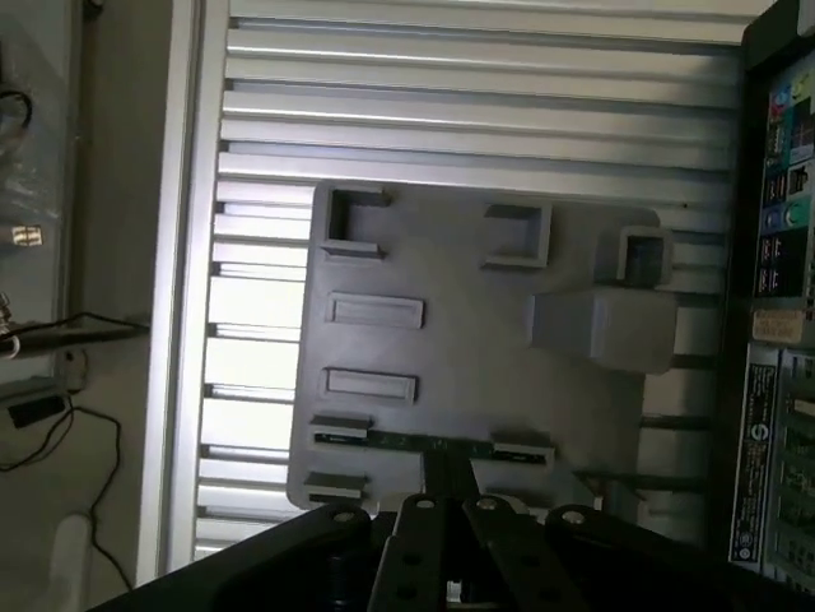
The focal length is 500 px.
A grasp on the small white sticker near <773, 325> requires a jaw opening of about 2 cm.
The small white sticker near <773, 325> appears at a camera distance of 28 cm.
